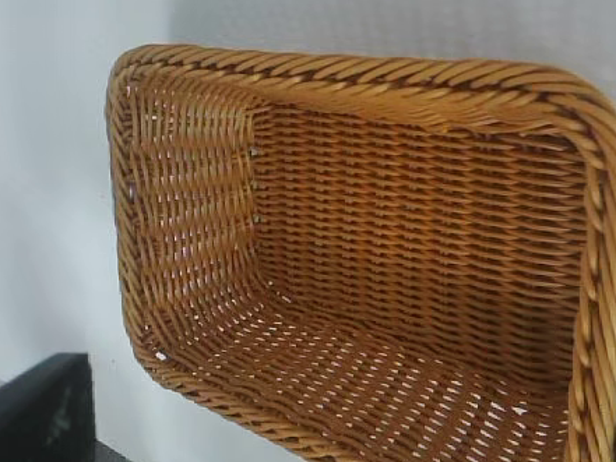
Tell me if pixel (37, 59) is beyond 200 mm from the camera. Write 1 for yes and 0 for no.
1
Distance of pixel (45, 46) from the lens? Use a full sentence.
Pixel (45, 46) lies at roughly 548 mm from the camera.
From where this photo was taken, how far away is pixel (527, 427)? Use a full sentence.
The camera sees pixel (527, 427) at a depth of 302 mm.
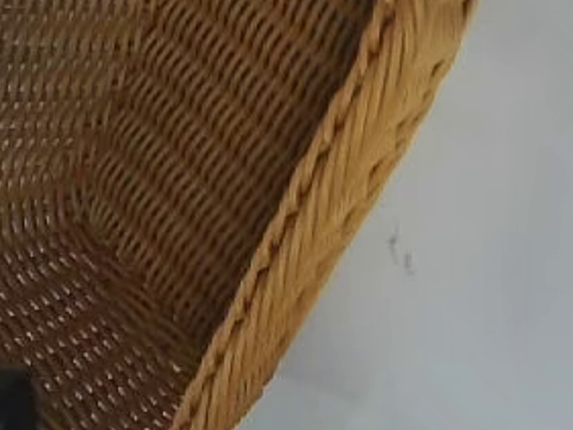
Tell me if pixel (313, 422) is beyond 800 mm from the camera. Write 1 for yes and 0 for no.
0
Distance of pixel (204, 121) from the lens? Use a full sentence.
Pixel (204, 121) lies at roughly 398 mm from the camera.
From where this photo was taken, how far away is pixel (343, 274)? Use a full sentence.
The camera sees pixel (343, 274) at a depth of 372 mm.
